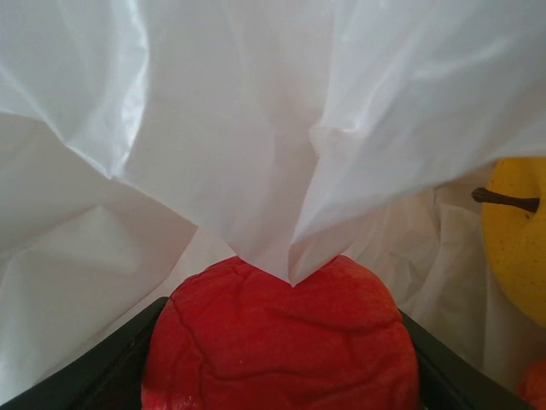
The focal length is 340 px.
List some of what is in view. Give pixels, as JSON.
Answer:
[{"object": "red fruit", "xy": [281, 342]}, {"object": "yellow fruit", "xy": [520, 248]}]

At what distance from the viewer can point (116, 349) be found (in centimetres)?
7.6

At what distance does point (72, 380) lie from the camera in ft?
0.22
